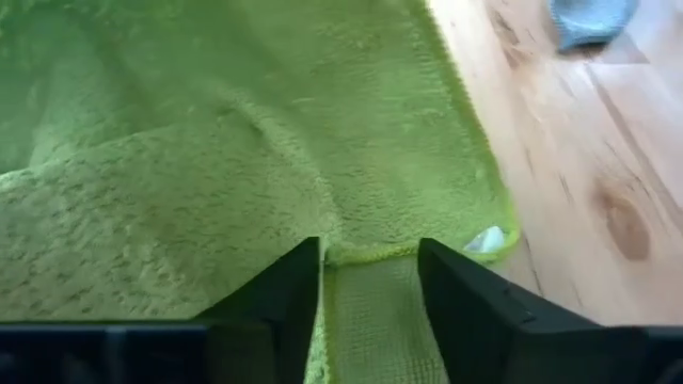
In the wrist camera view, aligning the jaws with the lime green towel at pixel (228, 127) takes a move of 57 mm to the left and 33 mm up.
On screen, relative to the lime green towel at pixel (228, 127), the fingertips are lower.
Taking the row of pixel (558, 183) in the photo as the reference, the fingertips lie below it.
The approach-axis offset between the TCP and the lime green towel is 46 mm.
